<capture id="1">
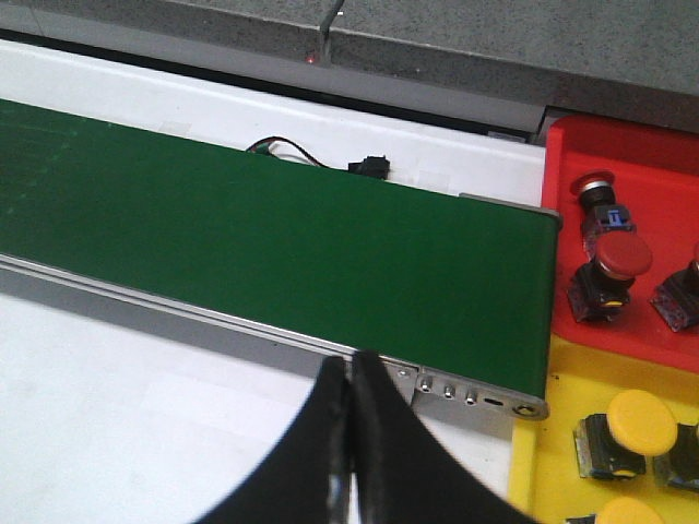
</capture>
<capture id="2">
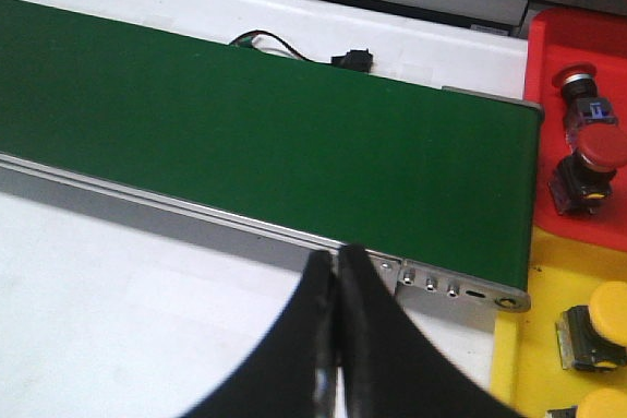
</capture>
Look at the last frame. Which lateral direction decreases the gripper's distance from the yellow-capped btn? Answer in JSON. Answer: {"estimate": "right"}
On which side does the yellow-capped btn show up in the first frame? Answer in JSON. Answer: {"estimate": "right"}
